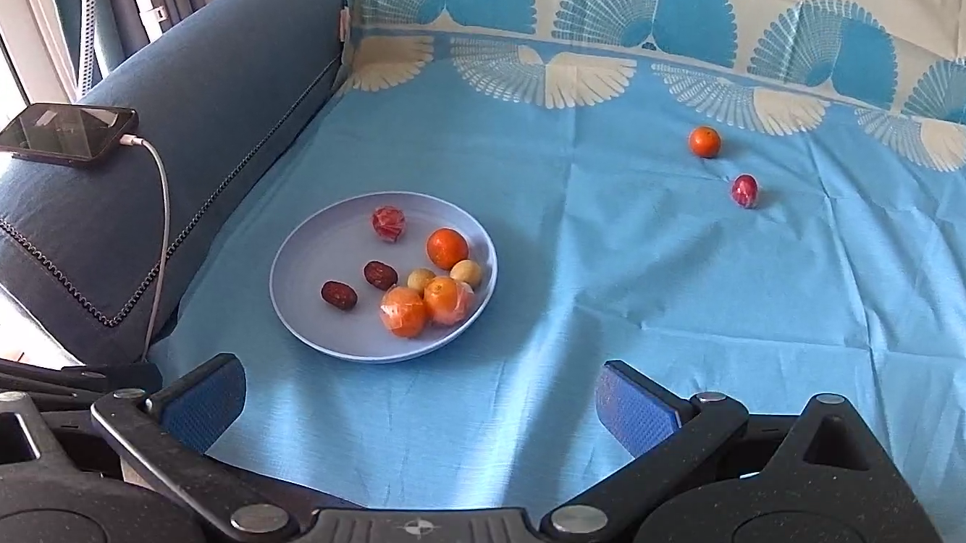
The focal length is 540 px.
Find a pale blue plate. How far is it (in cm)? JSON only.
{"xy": [335, 244], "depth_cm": 51.2}
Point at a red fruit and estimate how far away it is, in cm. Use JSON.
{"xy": [387, 221], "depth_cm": 50.8}
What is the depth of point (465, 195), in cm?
56.7
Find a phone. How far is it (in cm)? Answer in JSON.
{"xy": [57, 133], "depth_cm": 42.3}
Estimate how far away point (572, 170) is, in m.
0.58
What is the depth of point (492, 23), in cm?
75.0
